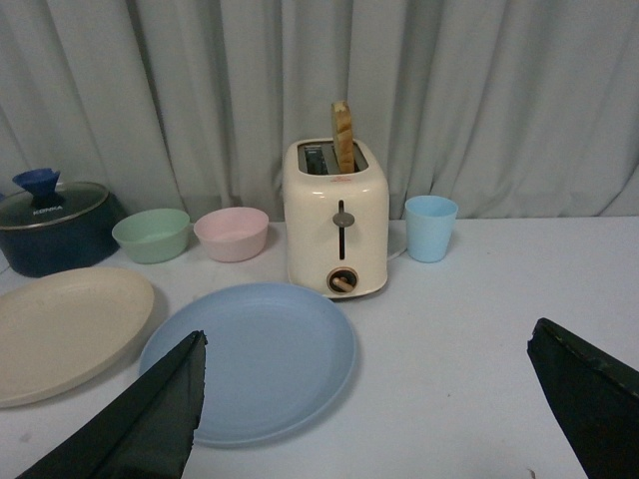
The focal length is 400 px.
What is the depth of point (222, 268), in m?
0.601
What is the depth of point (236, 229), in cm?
67.7
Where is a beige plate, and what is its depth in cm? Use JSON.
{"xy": [70, 323], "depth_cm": 49.3}
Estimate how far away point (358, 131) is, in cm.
61.4
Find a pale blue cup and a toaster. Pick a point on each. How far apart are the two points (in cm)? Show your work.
Pale blue cup: pixel (437, 224), depth ≈ 55.9 cm
Toaster: pixel (335, 212), depth ≈ 45.4 cm
Offset across the image ≈ 14.8 cm
Depth offset = 55.9 - 45.4 = 10.5 cm
Distance = sqrt(offset across the image^2 + depth offset^2) = sqrt(14.8^2 + 10.5^2) = 18.1 cm
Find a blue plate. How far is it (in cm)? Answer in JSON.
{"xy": [283, 344], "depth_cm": 45.5}
